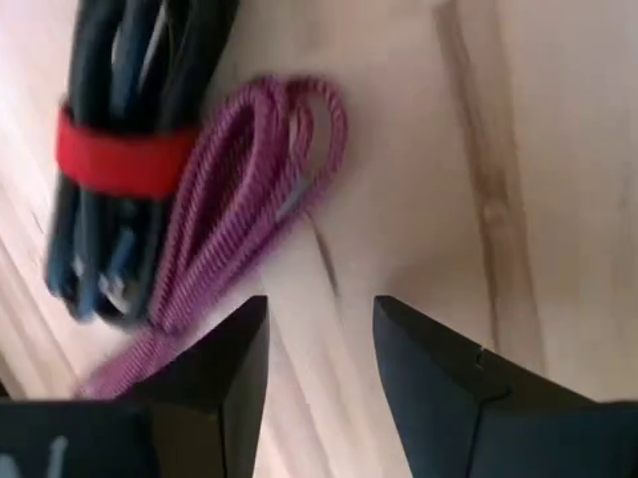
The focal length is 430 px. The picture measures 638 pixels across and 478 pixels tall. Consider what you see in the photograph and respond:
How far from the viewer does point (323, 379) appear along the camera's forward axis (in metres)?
0.131

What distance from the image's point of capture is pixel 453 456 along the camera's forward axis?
0.069 metres

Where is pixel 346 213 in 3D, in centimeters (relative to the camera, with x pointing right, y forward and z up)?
(0.6, 10.6, 0.6)

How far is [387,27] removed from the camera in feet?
0.287

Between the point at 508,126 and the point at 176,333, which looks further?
the point at 176,333

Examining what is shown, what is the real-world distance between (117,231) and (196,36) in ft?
0.172

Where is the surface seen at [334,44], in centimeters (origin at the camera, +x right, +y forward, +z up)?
(0.3, 9.2, 4.1)

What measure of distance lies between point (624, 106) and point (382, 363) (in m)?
0.069

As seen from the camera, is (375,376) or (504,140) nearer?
(504,140)

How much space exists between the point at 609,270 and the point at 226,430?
0.082m

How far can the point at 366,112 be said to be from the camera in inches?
3.76

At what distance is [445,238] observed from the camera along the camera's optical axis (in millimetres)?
101

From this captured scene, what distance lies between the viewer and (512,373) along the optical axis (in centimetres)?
6.9

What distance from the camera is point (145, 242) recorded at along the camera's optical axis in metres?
0.111

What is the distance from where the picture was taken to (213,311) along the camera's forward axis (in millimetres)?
132

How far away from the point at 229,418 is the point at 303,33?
78 millimetres

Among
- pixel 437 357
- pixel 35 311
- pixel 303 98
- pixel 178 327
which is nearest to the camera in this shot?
pixel 437 357
